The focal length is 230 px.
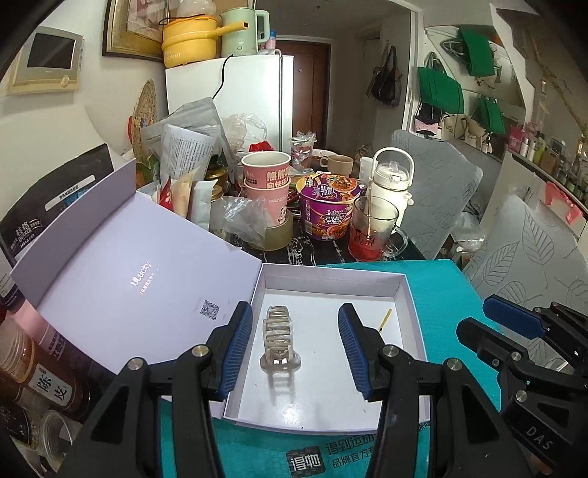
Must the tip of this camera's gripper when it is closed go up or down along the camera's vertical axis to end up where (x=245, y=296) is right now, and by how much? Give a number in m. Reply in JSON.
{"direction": "down", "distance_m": 0.024}

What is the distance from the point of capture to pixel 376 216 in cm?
41.4

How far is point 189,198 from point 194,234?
9.1cm

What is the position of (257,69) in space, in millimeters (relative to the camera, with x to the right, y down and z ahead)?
(-136, -680, 650)

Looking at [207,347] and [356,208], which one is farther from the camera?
[356,208]

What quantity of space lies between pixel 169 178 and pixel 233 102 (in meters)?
0.591

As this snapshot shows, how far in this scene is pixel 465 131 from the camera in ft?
4.955

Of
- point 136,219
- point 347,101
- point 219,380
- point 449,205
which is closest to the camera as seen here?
point 219,380

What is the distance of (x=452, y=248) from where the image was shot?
1.352 m

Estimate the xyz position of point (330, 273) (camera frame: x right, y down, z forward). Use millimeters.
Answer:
(56, 37, 328)

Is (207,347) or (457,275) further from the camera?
(457,275)

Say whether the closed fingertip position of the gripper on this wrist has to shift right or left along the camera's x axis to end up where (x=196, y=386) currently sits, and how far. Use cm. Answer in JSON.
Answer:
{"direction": "left", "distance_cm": 3.1}

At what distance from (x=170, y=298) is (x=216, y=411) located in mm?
128

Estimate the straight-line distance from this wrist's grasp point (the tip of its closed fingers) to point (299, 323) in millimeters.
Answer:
197

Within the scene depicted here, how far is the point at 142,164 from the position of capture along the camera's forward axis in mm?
412

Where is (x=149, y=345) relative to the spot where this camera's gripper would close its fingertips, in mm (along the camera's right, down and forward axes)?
(-137, 58, 39)

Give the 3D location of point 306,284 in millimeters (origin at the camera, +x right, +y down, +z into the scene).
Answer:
(21, 54, 344)

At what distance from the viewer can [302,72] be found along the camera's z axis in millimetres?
2824

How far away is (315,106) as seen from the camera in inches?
127.73

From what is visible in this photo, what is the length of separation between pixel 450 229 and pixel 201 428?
74.9 centimetres

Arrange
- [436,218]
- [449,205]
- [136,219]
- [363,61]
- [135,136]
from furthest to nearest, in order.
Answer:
[363,61] > [436,218] > [449,205] > [135,136] > [136,219]

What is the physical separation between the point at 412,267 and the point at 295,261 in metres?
0.233

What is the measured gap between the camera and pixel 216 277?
26.5cm

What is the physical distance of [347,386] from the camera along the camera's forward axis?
24.1cm

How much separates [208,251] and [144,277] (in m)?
0.095

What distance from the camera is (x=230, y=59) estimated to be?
598 mm
